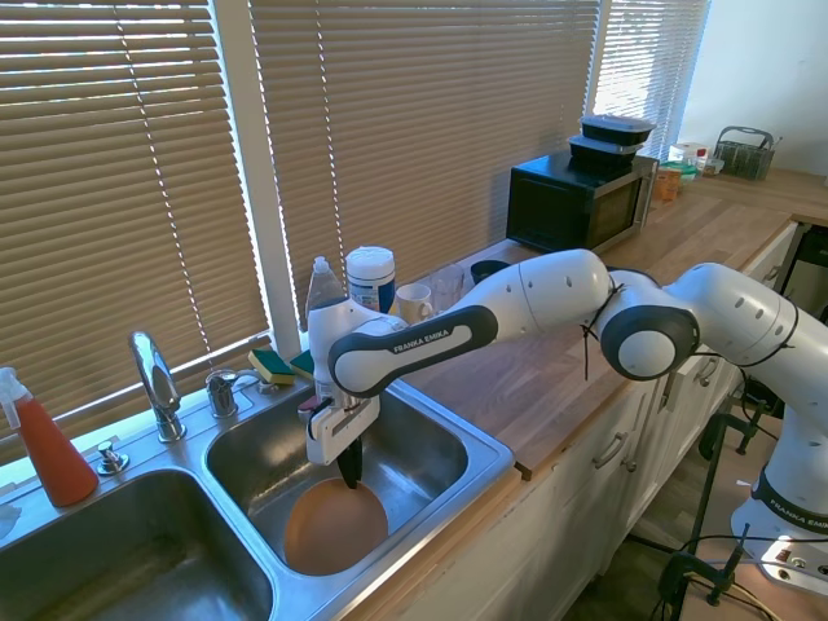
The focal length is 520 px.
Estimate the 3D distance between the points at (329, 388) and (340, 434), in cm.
8.3
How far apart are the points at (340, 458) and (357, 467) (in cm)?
4.1
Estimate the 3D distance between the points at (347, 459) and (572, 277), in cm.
50.8
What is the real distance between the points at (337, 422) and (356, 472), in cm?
13.2
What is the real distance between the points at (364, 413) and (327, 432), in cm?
12.0
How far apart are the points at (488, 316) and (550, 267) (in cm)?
11.3
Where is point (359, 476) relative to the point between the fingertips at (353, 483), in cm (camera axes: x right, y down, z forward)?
1.0, -1.3, -0.4
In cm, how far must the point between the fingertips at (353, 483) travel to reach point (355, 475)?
2.7
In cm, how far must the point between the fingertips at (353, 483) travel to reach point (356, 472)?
2.8
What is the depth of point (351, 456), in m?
0.935
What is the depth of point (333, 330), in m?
0.850
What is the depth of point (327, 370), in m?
0.870
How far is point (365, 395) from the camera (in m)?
0.773
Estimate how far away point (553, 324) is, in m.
0.757
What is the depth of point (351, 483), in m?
0.956
